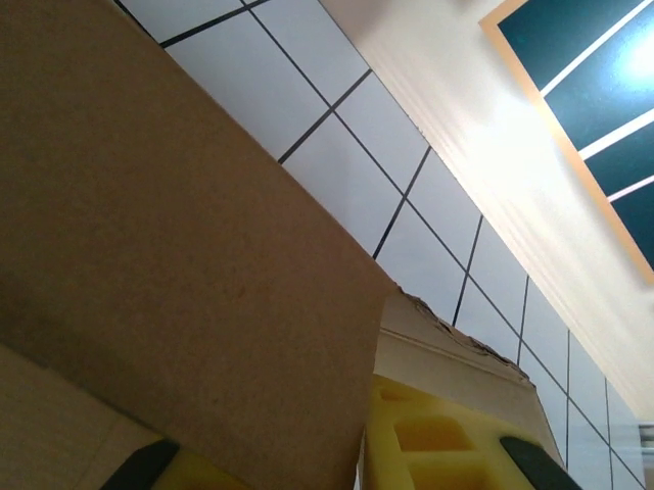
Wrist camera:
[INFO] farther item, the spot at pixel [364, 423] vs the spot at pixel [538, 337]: spot at pixel [538, 337]
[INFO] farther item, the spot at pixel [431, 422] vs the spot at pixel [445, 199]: spot at pixel [445, 199]
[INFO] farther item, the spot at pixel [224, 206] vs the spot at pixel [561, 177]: spot at pixel [561, 177]
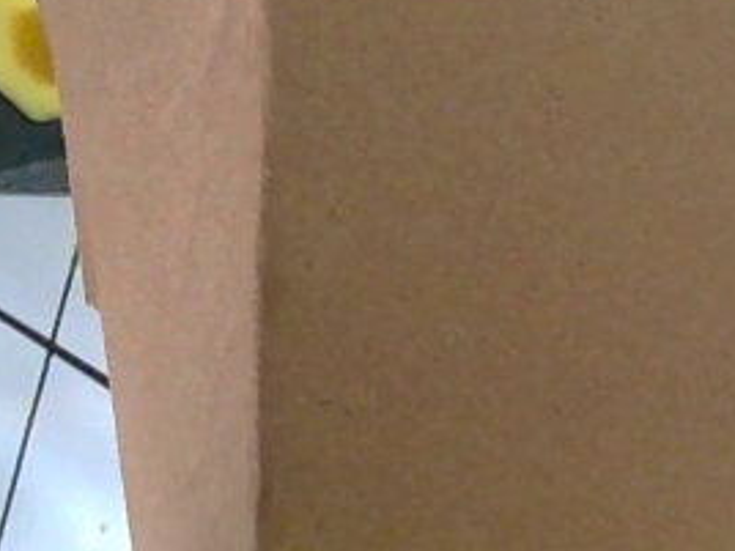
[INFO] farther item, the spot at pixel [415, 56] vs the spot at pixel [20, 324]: spot at pixel [20, 324]
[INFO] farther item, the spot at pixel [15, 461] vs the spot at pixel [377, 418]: spot at pixel [15, 461]
